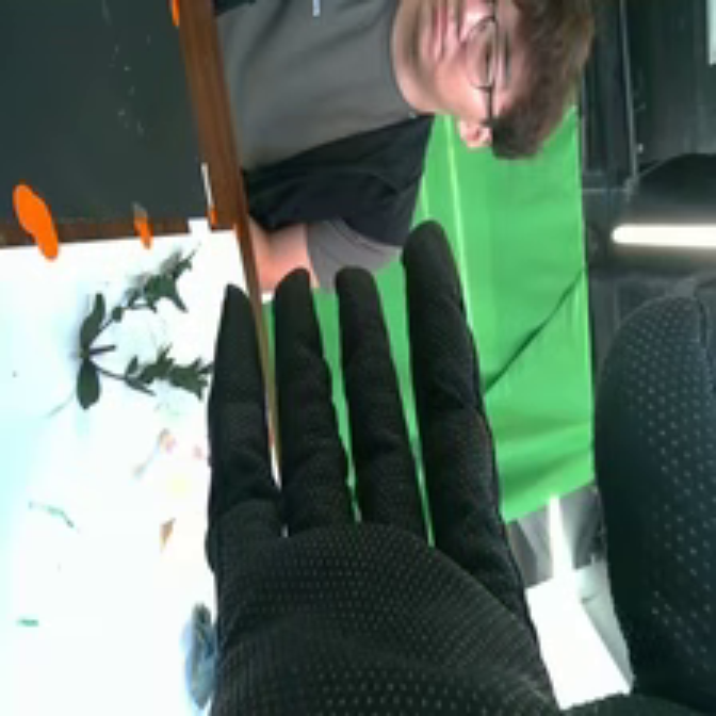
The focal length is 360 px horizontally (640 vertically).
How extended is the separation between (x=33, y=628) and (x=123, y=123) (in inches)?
7.36

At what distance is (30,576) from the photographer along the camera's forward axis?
0.476 ft

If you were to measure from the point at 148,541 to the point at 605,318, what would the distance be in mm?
2560

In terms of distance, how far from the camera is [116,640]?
0.182 meters

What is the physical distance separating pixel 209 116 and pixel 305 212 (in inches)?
16.17

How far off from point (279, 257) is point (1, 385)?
2.234ft

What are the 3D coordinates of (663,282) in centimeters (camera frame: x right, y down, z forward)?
(152.6, -20.7, 180.9)

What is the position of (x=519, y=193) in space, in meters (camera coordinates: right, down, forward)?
(0.581, -0.336, 1.324)

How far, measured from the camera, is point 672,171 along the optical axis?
1.726 m

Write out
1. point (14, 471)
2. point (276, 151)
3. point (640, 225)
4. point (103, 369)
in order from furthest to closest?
point (640, 225) > point (276, 151) > point (103, 369) > point (14, 471)

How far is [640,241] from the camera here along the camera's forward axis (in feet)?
5.819

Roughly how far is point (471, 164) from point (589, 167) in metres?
1.371

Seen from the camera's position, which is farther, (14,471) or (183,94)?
(183,94)

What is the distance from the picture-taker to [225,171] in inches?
17.03

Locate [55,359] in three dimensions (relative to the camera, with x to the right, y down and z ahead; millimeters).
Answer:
(-146, 1, 170)

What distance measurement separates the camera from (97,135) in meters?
0.221

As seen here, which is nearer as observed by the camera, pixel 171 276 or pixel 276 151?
pixel 171 276

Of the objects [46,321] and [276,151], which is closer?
[46,321]

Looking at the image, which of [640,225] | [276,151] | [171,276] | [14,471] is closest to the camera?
[14,471]

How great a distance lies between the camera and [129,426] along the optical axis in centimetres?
21.3

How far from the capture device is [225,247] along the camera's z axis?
1.311 feet

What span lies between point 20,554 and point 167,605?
0.310 feet

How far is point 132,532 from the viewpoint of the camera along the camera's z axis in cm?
20.4
